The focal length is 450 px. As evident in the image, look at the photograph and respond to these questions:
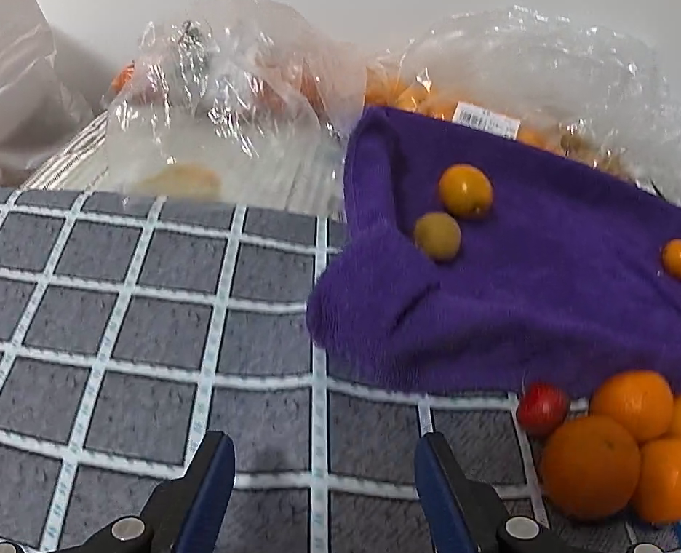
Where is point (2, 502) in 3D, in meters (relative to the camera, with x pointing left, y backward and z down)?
(0.110, -0.100, 0.070)

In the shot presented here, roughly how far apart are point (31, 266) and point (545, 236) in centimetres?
29.8

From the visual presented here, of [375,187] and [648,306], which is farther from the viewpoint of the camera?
[648,306]

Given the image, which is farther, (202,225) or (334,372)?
(202,225)

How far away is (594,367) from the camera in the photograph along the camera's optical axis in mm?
163

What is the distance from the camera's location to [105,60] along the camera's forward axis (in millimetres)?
433

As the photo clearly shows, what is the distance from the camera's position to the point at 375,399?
0.162m

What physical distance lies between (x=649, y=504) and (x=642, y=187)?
325 millimetres

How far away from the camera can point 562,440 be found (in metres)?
0.139

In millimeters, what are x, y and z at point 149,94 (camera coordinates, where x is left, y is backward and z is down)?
(118, -248, -118)

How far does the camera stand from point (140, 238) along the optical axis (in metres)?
0.197

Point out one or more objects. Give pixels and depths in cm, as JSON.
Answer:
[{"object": "oranges", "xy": [589, 468], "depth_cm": 12.7}, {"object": "towel", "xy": [535, 275], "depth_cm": 23.7}]

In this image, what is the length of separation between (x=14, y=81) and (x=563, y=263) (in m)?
0.479

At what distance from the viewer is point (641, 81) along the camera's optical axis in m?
0.380

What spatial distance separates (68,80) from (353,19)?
35.0cm

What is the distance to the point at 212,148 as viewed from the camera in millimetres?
263

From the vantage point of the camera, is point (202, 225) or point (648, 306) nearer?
point (202, 225)

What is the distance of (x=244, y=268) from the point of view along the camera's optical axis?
0.656 feet
